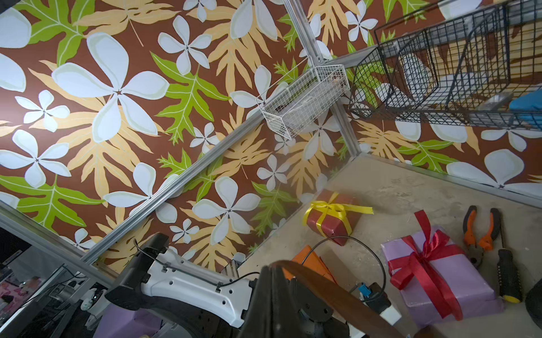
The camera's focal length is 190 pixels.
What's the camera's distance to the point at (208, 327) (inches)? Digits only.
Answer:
17.5
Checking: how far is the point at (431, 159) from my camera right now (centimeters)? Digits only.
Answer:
60.2
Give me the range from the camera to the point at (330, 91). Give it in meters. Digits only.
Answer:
0.608
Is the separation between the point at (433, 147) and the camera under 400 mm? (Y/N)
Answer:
N
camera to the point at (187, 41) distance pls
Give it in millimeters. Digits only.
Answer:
572
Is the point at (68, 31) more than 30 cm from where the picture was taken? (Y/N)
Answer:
Y
